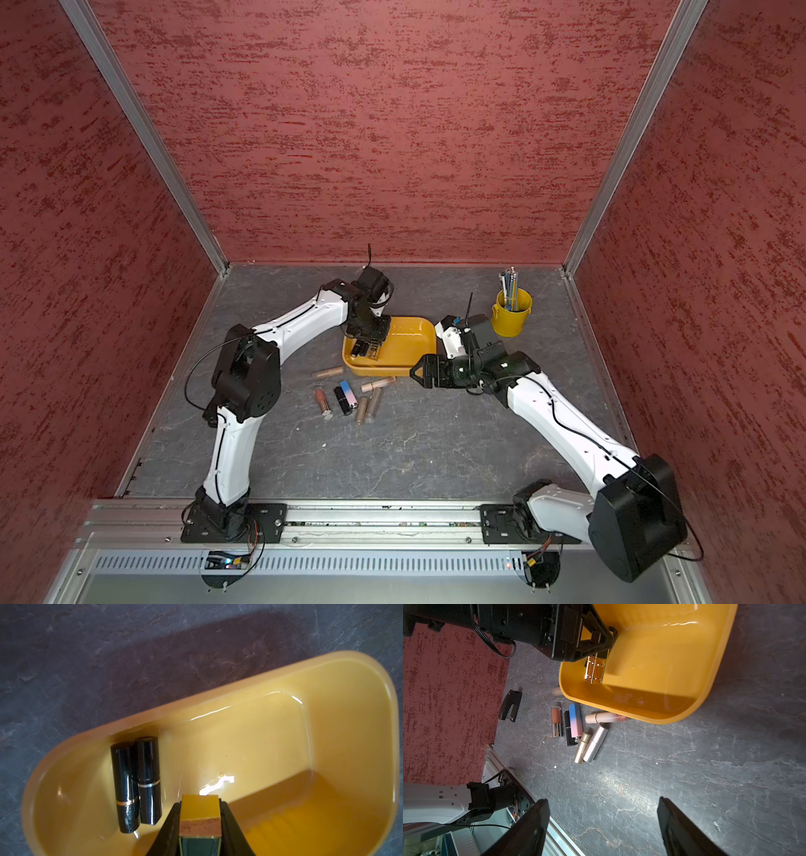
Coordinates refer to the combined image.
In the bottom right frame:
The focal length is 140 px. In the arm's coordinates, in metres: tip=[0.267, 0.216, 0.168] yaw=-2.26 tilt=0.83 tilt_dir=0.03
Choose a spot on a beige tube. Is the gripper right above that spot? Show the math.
Beige tube: at (606, 717)
Where the gripper would land: (660, 773)
Gap right in the picture ≈ -0.090 m
Gap up in the picture ≈ 0.088 m
Picture right, in the arm's axes = (cos(yaw), sin(yaw)) = (cos(-2.26), sin(-2.26)) = (-0.636, -0.772)
Picture up, in the arm's axes = (-sin(yaw), cos(yaw)) = (0.772, -0.636)
Move = gap right × picture right + gap up × picture up = -0.090 × (-0.636, -0.772) + 0.088 × (0.772, -0.636) = (0.125, 0.014) m
New position = tip + move = (0.267, 0.216) + (0.125, 0.014) = (0.392, 0.230) m
Length of the move = √(0.125² + 0.014²) = 0.126 m
Lined up (within 0.02 m)? 0.126 ≥ 0.02, so no
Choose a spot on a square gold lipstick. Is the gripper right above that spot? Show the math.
Square gold lipstick: at (594, 669)
Where the gripper would land: (660, 773)
Gap right in the picture ≈ -0.080 m
Gap up in the picture ≈ 0.155 m
Picture right, in the arm's axes = (cos(yaw), sin(yaw)) = (cos(-2.26), sin(-2.26)) = (-0.636, -0.772)
Picture up, in the arm's axes = (-sin(yaw), cos(yaw)) = (0.772, -0.636)
Move = gap right × picture right + gap up × picture up = -0.080 × (-0.636, -0.772) + 0.155 × (0.772, -0.636) = (0.171, -0.037) m
New position = tip + move = (0.267, 0.216) + (0.171, -0.037) = (0.438, 0.179) m
Length of the move = √(0.171² + (-0.037)²) = 0.175 m
Lined up (within 0.02 m)? 0.175 ≥ 0.02, so no
